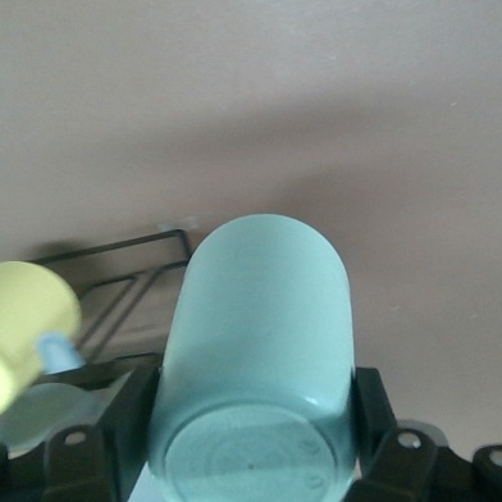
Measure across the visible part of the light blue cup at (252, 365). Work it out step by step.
True span ≈ 5.4 cm
Edges: (163, 365), (352, 365)
Apparent span = 352 - 163 = 189 px
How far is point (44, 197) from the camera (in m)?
0.402
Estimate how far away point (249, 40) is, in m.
0.364
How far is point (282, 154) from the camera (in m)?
0.389
